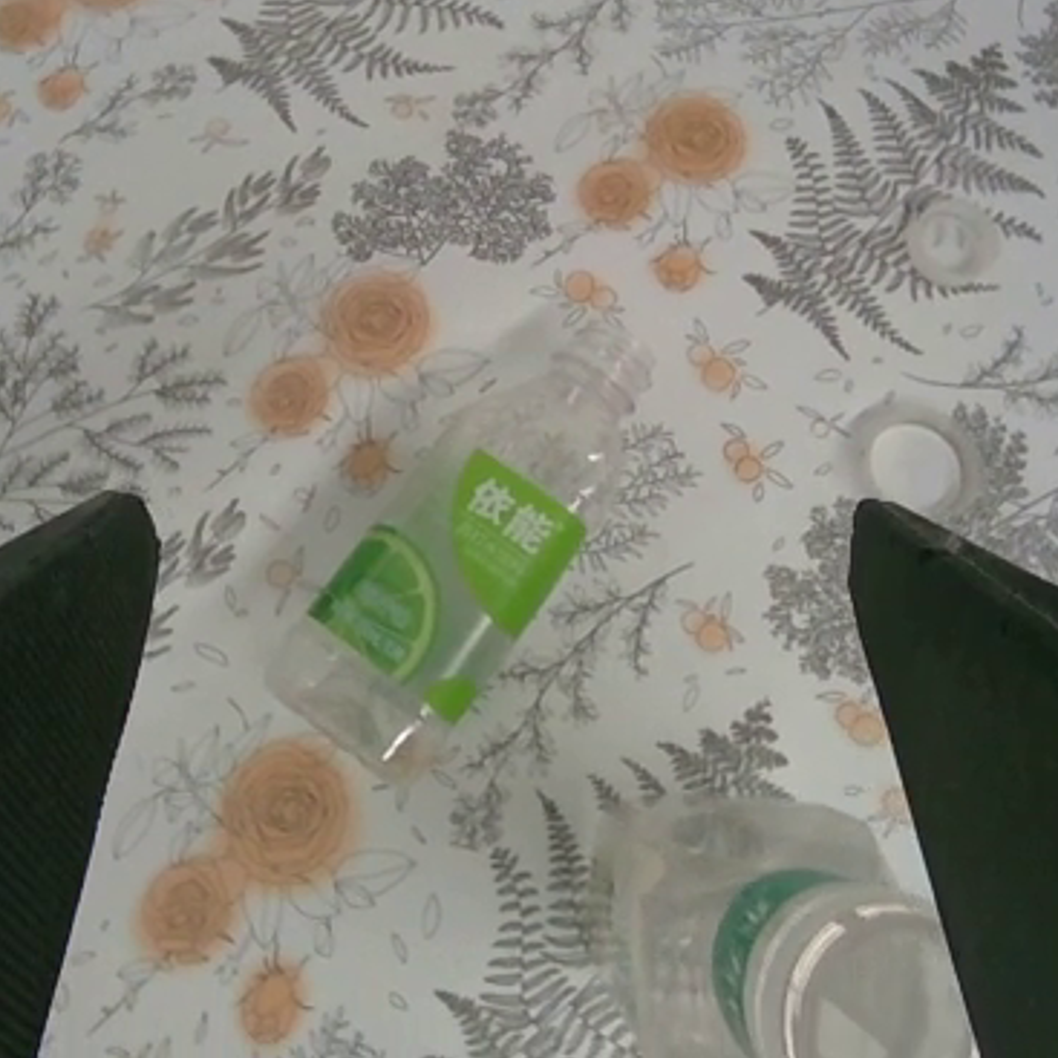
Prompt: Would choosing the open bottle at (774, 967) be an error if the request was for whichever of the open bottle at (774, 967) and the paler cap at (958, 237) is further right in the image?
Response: yes

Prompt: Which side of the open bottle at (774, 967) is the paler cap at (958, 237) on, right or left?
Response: right

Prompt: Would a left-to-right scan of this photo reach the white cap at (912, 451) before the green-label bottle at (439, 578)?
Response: no

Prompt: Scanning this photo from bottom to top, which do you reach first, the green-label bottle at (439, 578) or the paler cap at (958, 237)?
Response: the green-label bottle

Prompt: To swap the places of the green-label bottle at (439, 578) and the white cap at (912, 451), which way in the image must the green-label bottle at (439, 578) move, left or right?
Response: right

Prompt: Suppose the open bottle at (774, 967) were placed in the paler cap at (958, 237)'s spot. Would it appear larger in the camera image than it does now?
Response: no

